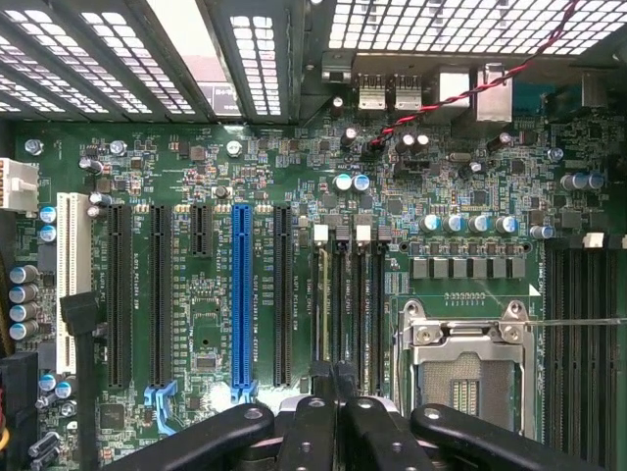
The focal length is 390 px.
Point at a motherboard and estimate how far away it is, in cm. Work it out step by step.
Location: (245, 254)
Endpoints: (21, 293), (604, 286)
Apparent size = √((604 - 21)² + (293 - 286)²) = 583 px
Real size ≈ 30.1 cm
Depth = focal length · real size / apparent size = 390 · 30.1 / 583 = 20.1 cm
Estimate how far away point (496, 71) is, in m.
0.176
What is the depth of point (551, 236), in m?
0.202
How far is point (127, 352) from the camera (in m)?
0.195
